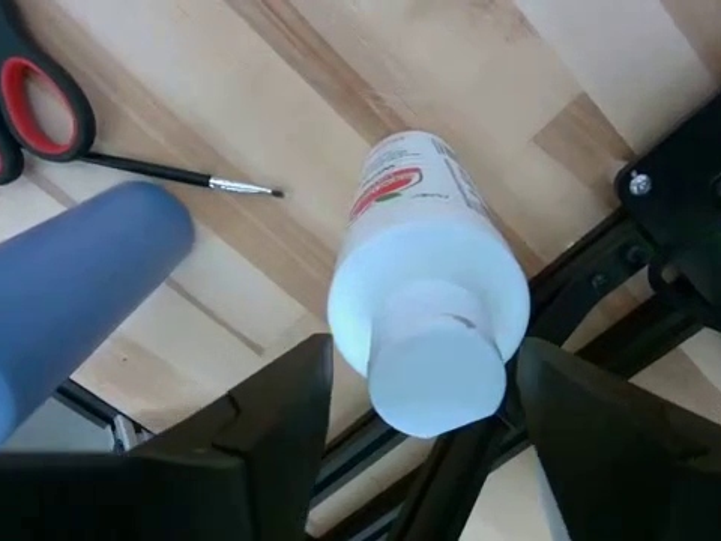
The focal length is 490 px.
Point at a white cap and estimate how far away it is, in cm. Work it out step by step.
Position in the image: (436, 362)
Endpoints: (403, 290), (455, 427)
Apparent span = √((455 - 403)² + (427 - 290)²) = 147 px
True span ≈ 3.3 cm
Depth = focal length · true span / apparent span = 490 · 3.3 / 147 = 11.0 cm
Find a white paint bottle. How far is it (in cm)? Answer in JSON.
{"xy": [430, 286], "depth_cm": 11.5}
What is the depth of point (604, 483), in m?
0.07
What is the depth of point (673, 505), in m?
0.06
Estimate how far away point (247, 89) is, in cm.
22.6
